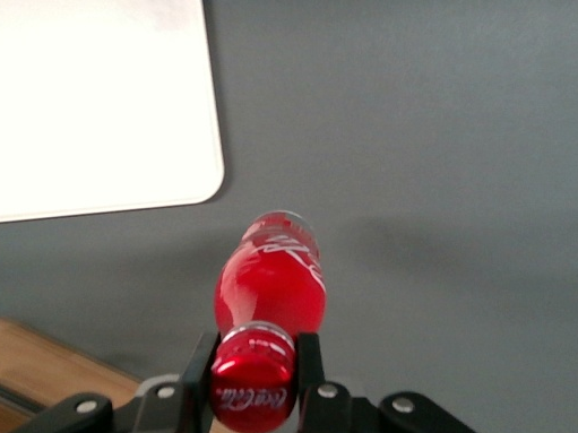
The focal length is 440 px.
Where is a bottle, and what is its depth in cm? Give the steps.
Position in the image: (270, 287)
Opposite edges: (216, 320), (319, 324)
Size in the image = √((319 − 216)² + (324 − 320)²) = 103 px
Physical size ≈ 4.1 cm
Depth = focal length × physical size ÷ size in the image = 440 × 4.1 ÷ 103 = 17.5 cm
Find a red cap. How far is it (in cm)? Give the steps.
Position in the image: (253, 395)
Opposite edges: (212, 377), (293, 377)
Size in the image = 293 − 212 = 81 px
Physical size ≈ 2.3 cm
Depth = focal length × physical size ÷ size in the image = 440 × 2.3 ÷ 81 = 12.5 cm
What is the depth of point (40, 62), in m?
0.442
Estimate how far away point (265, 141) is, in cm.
44.1
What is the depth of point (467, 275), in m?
0.451
